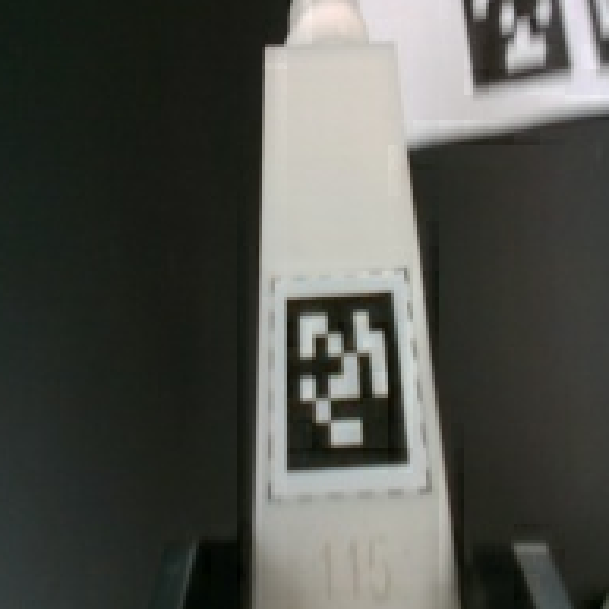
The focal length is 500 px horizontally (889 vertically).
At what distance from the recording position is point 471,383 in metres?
0.208

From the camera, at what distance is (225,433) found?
7.86 inches

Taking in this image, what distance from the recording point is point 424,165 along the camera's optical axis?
0.223m

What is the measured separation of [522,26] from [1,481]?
0.249 meters

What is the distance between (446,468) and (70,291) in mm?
158

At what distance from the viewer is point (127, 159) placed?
216 millimetres

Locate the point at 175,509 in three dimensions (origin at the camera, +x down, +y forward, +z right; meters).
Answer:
(0.045, 0.195, -0.050)

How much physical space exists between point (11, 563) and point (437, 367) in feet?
0.562

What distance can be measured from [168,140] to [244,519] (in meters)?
0.097

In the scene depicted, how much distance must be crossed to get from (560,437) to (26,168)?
232mm

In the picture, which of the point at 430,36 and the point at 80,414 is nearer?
the point at 80,414

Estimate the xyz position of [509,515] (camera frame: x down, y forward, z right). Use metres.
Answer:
(0.048, 0.201, 0.083)

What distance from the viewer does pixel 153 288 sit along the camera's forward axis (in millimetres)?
208

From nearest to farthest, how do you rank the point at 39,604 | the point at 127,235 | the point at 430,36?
1. the point at 39,604
2. the point at 127,235
3. the point at 430,36

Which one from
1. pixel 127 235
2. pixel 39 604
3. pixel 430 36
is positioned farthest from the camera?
pixel 430 36

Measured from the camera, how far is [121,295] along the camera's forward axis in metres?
0.207

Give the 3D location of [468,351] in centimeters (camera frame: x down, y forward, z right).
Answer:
(1.1, 21.0, 7.0)

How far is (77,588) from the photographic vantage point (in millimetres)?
189

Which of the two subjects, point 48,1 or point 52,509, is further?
point 48,1

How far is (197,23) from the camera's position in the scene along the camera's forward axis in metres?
0.227

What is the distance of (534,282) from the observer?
21.7 cm

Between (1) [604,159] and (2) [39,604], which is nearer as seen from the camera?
(2) [39,604]

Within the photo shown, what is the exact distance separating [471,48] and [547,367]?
0.291 ft
